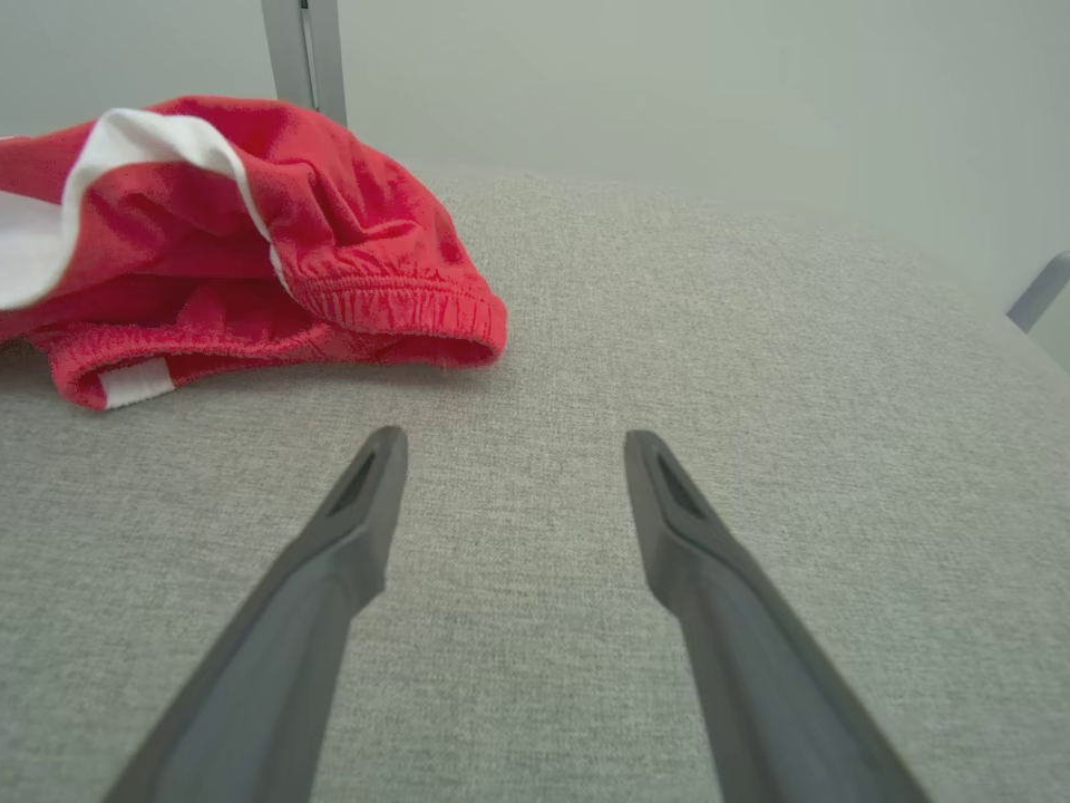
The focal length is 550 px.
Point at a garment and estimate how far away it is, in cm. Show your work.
Pixel: (226, 224)
Edge pixels: (114, 109), (147, 398)
Apparent span = √((147 - 114)² + (398 - 109)²) = 291 px
True span ≈ 8.6 cm
Distance = focal length · true span / apparent span = 550 · 8.6 / 291 = 16.3 cm
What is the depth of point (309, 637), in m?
0.068
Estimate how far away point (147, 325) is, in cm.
17.5
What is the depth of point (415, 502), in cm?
16.3
